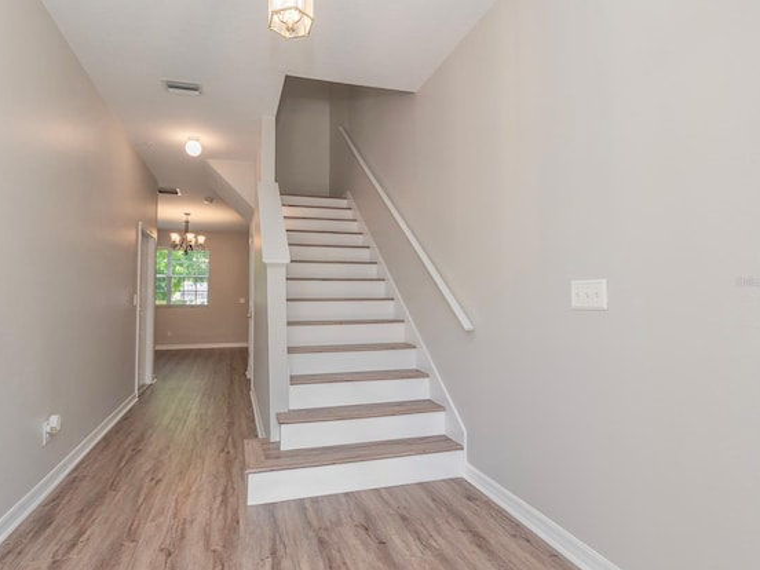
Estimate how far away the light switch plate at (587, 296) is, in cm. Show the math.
Edge pixels: (570, 294), (608, 294)
Actual size ≈ 14.3 cm
Size in pixels = 608 − 570 = 38 px
Focal length ≈ 410 px
Depth = focal length × actual size ÷ size in pixels = 410 × 14.3 ÷ 38 = 154.3 cm
